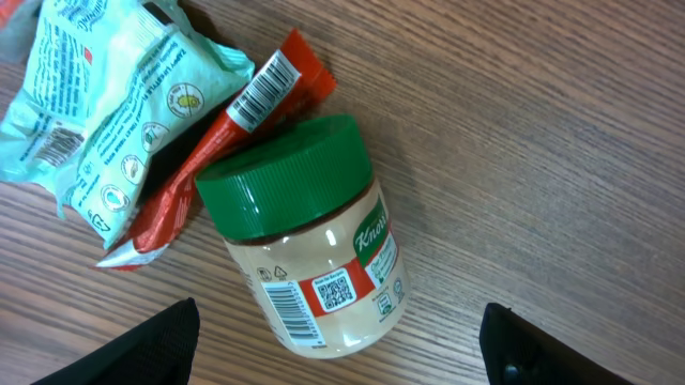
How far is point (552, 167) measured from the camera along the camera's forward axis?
16.8 centimetres

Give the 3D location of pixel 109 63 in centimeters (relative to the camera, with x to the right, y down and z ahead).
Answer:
(-8.3, -4.6, 12.4)

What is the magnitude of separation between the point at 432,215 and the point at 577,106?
82mm

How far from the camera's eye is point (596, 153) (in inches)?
6.46

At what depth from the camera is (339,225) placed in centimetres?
11.6

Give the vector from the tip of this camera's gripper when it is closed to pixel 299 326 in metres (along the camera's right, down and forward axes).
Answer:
(-0.014, 0.015, 0.033)

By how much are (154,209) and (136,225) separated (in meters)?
0.01

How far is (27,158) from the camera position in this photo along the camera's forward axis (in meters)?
0.16

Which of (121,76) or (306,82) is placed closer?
(121,76)

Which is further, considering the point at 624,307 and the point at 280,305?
the point at 624,307

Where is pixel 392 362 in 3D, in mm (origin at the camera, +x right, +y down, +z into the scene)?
(34, 109, 221)

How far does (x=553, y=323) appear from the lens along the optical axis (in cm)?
20.4

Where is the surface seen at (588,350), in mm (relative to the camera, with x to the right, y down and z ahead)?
(153, 97, 210)

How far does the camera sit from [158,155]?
0.536ft

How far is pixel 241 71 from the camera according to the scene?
133 mm

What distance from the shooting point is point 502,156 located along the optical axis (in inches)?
6.57

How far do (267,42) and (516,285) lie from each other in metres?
0.18

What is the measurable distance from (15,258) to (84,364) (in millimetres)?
206

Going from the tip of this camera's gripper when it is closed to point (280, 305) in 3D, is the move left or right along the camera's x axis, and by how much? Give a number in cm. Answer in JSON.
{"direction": "left", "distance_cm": 2.1}

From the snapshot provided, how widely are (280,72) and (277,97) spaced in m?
0.01

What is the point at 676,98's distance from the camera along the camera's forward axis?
0.15 meters

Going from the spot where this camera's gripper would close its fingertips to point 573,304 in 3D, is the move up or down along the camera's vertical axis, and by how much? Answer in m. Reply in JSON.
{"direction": "down", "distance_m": 0.030}

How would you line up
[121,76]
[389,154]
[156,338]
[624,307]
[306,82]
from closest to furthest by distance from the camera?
[156,338] → [121,76] → [306,82] → [389,154] → [624,307]

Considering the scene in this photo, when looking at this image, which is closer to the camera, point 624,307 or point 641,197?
point 641,197

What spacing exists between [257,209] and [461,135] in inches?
4.09

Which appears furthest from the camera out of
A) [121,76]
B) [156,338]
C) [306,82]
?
[306,82]

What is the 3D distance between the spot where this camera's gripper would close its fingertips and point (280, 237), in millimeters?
34
